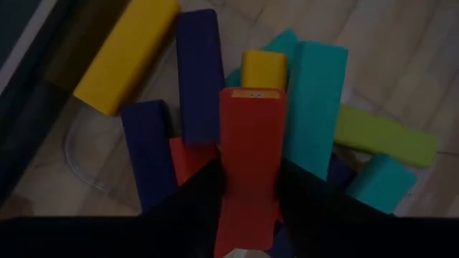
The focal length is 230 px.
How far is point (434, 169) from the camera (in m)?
0.168
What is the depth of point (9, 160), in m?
0.131
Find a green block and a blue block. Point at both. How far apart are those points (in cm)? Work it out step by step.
Green block: pixel (374, 135), depth ≈ 14.4 cm
Blue block: pixel (201, 75), depth ≈ 11.7 cm
Difference across the image ≈ 10.8 cm
Depth difference = 14.4 - 11.7 = 2.7 cm
Straight-line distance = sqrt(difference across the image^2 + depth difference^2) = sqrt(10.8^2 + 2.7^2) = 11.1 cm
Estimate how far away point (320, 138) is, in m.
0.109
